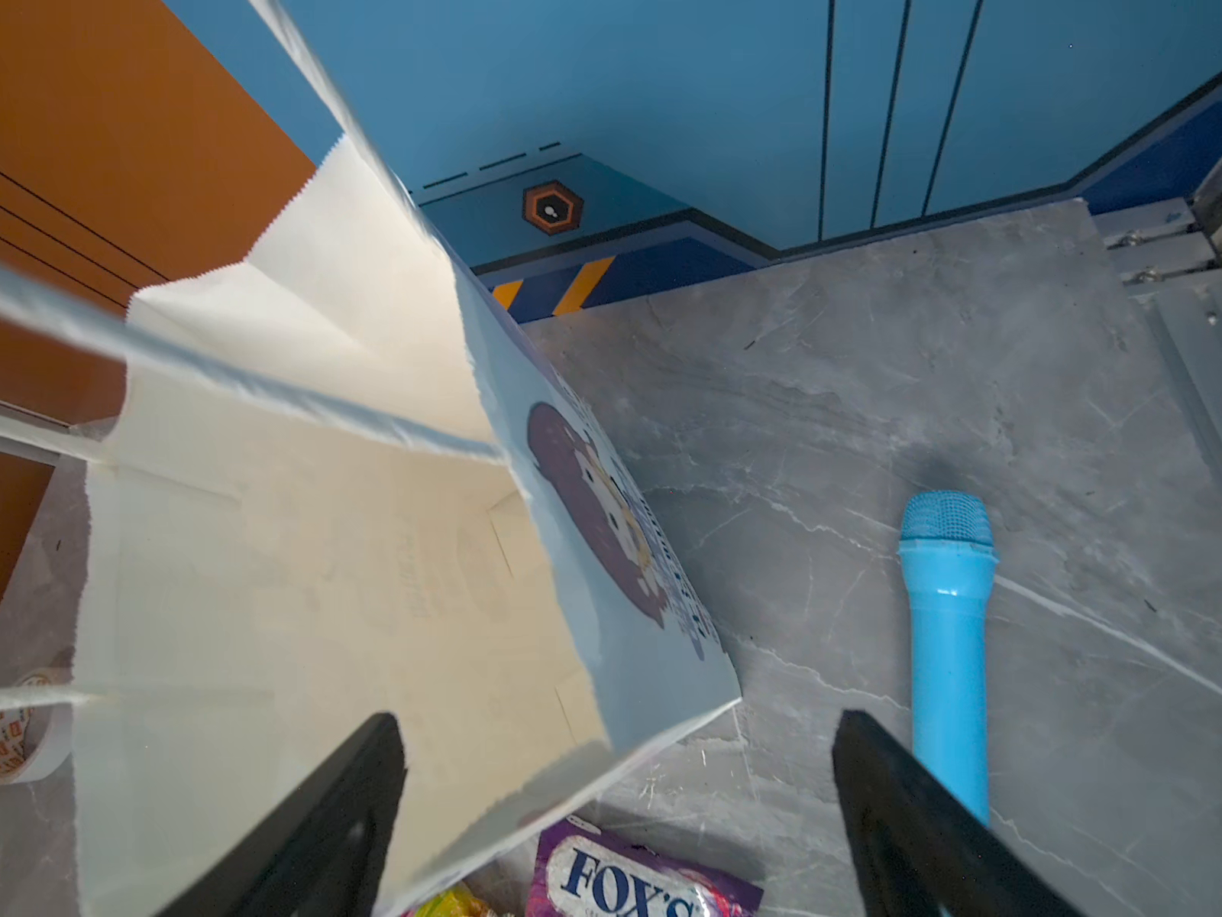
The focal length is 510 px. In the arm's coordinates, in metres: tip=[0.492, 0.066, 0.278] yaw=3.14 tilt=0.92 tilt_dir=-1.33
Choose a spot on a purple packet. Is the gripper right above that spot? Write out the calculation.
Purple packet: pixel (595, 876)
Spot straight below the gripper: (740, 702)
Error right in the image ≈ -0.089 m
Error up in the image ≈ -0.084 m
Image right, in the arm's axes = (cos(yaw), sin(yaw)) = (cos(3.14), sin(3.14)) = (-1.000, 0.002)
Image up, in the arm's axes = (-sin(yaw), cos(yaw)) = (-0.002, -1.000)
Move = error right · image right + error up · image up = -0.089 · (-1.000, 0.002) + (-0.084) · (-0.002, -1.000) = (0.089, 0.084) m
New position = tip + move = (0.492, 0.066) + (0.089, 0.084) = (0.581, 0.150) m
Distance to move = √(0.089² + 0.084²) = 0.122 m
Lined up (within 0.02 m)? 0.122 ≥ 0.02, so no
